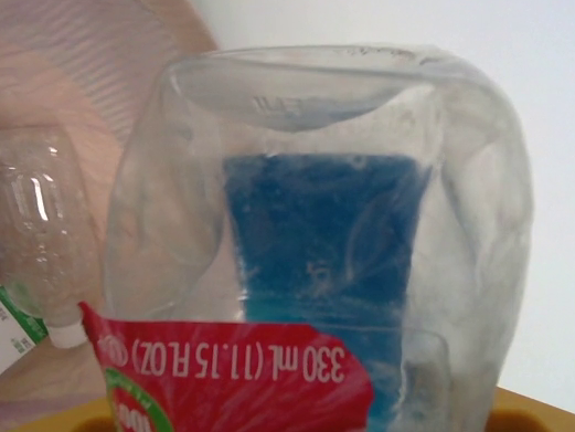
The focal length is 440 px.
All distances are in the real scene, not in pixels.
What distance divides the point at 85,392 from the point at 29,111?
0.205 m

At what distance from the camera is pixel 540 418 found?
6.8 cm

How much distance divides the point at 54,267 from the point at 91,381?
3.35 inches

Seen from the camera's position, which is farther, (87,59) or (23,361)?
(23,361)

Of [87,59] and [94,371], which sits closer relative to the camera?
[87,59]

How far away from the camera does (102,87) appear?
287mm

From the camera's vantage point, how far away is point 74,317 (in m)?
0.326

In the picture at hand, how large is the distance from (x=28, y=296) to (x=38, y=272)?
0.021 meters

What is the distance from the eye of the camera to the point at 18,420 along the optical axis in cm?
29.5

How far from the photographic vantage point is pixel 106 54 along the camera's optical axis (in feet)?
0.858

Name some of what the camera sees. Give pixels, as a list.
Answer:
- crumpled clear bottle (321, 236)

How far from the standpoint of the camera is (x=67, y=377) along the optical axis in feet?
1.033

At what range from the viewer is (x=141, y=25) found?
0.819 feet

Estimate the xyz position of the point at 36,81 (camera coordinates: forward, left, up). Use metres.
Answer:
(0.288, 0.164, 0.088)

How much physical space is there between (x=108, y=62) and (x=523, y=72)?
10.38 inches

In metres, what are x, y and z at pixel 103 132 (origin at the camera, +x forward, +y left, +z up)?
(0.316, 0.133, 0.060)

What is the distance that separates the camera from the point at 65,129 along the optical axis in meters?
0.323
